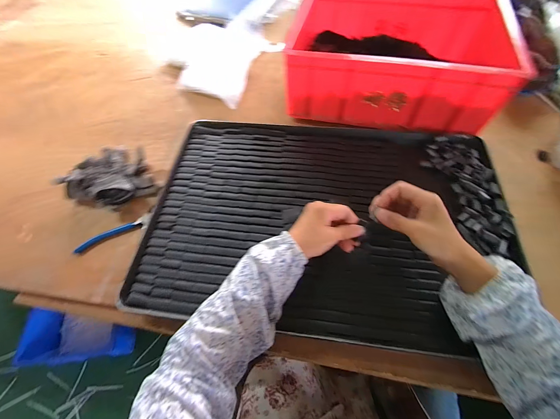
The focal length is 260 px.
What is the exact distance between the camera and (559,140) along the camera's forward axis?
504mm

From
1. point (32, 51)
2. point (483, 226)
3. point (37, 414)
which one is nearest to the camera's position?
point (483, 226)

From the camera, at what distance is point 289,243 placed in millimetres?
339

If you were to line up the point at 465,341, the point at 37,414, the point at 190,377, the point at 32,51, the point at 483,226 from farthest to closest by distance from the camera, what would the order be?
the point at 37,414
the point at 32,51
the point at 483,226
the point at 465,341
the point at 190,377

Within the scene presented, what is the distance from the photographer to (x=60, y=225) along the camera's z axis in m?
0.48

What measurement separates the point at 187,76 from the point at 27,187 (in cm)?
42.3

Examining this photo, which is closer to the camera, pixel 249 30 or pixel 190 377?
pixel 190 377

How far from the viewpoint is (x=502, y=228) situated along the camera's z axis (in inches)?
15.91

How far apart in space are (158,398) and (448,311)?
1.221 ft

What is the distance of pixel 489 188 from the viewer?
45.6 cm

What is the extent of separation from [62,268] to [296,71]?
1.775 ft

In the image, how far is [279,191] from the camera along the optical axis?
47.2 cm

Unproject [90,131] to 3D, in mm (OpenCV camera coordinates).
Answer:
(-456, -189, 625)

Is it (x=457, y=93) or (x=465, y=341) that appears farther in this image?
(x=457, y=93)

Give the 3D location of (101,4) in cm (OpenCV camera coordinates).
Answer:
(-70.2, -80.8, 101.8)

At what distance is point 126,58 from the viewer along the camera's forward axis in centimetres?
75.3

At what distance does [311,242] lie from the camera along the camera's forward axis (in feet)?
1.16

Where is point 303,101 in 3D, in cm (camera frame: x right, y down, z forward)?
(4.8, -22.6, 54.0)

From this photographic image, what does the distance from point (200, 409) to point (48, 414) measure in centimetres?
111.7

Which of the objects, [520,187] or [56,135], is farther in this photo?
[56,135]

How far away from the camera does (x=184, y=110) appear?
62.5cm

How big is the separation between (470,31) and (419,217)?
501 mm

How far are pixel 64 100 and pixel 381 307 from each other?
2.885 feet
